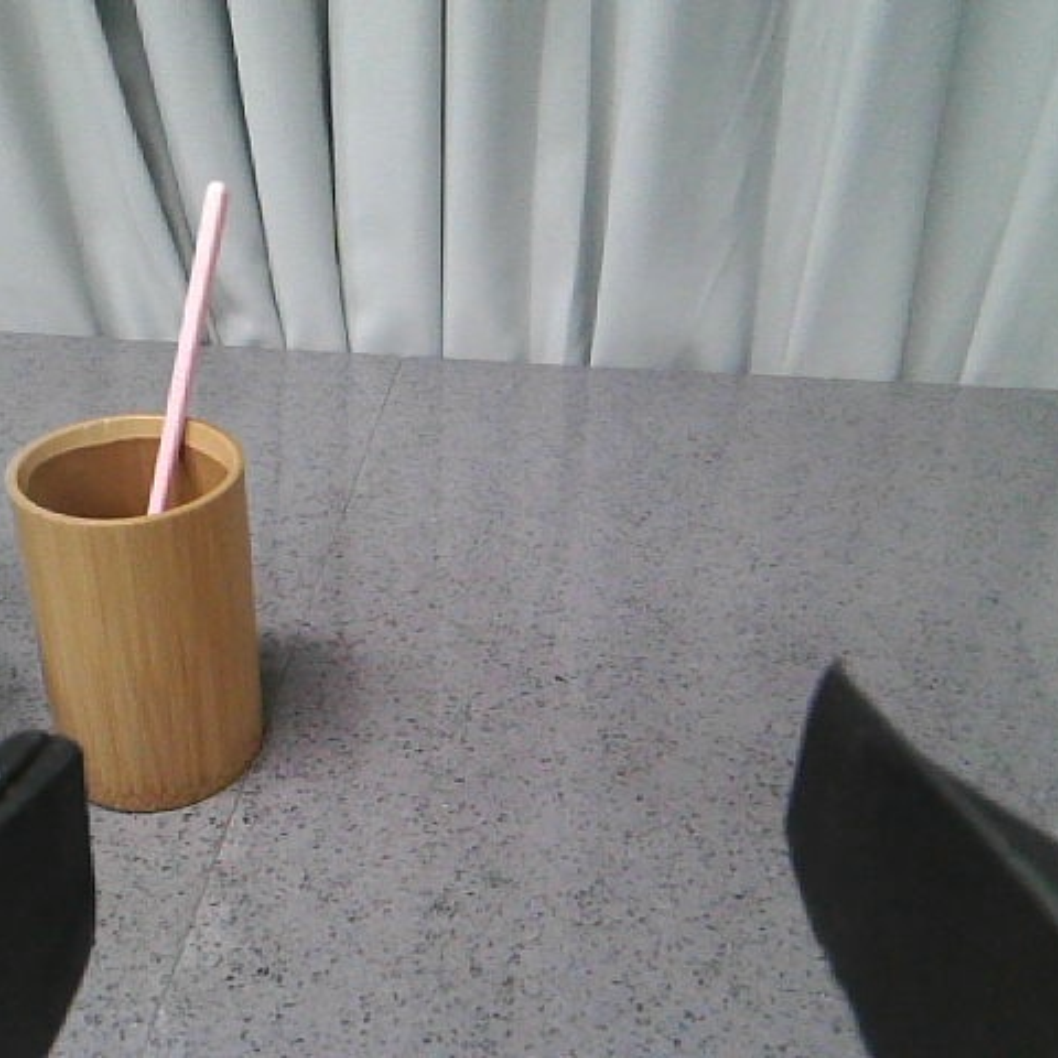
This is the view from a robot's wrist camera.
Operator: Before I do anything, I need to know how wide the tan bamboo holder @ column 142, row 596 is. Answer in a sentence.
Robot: The physical width of the tan bamboo holder @ column 142, row 596 comes out to 76 mm.
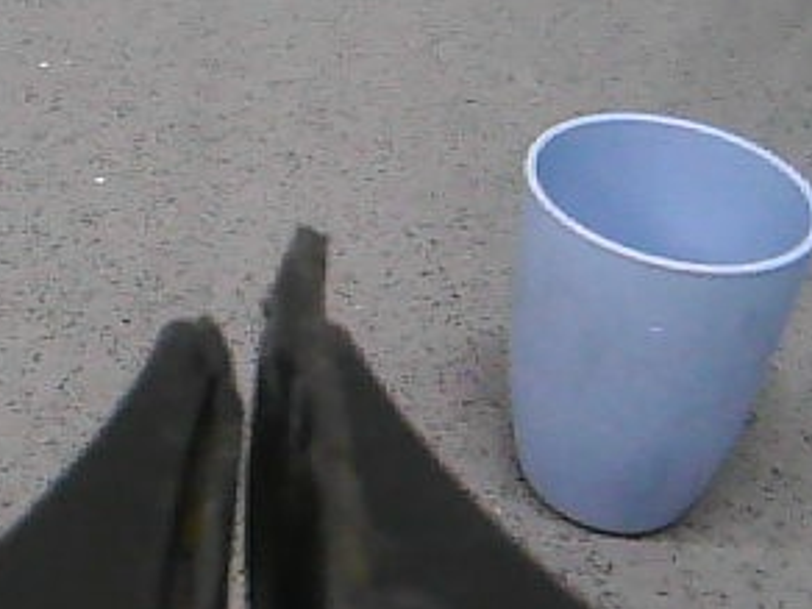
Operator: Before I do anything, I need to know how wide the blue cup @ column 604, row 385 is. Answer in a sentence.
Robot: The physical width of the blue cup @ column 604, row 385 comes out to 69 mm.
